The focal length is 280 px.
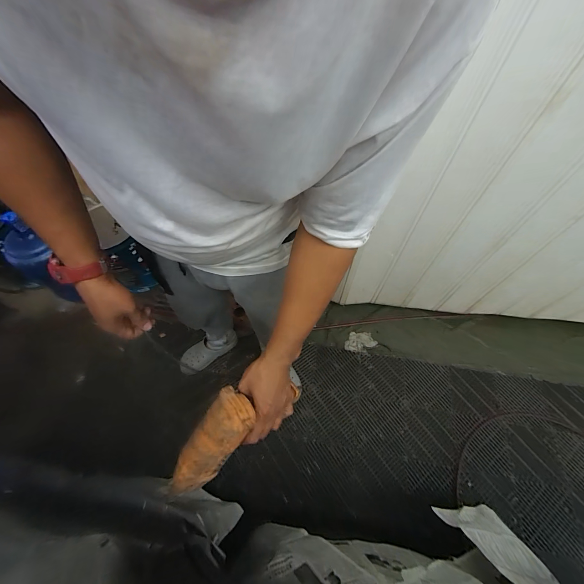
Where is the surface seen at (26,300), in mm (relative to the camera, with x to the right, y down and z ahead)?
(-1344, 45, 1400)

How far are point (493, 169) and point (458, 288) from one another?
54.7 cm

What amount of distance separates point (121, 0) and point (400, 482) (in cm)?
135.4

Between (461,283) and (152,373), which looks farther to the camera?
(152,373)

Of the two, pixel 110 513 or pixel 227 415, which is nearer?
pixel 227 415

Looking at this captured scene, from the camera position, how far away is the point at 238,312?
1315mm

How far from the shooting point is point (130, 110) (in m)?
0.207

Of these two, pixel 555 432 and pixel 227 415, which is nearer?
pixel 227 415

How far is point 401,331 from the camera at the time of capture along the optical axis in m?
1.357

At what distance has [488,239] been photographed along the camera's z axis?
0.883 meters

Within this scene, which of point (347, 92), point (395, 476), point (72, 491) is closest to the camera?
point (347, 92)

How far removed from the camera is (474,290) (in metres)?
1.115

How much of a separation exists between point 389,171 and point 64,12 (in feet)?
0.821

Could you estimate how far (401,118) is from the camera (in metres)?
0.206

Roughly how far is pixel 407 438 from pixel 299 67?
51.00 inches

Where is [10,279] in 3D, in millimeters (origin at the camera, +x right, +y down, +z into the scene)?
(-1464, -63, 1440)

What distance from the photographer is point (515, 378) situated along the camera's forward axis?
1.234 meters

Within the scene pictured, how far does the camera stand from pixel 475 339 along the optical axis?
52.74 inches

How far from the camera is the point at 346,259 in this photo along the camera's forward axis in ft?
1.233

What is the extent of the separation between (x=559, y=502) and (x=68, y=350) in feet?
6.837

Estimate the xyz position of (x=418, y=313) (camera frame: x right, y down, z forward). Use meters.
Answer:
(0.629, 0.108, 1.376)

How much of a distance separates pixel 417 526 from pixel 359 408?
1.362 feet

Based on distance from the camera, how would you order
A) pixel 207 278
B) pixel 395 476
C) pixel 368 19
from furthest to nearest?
pixel 395 476, pixel 207 278, pixel 368 19
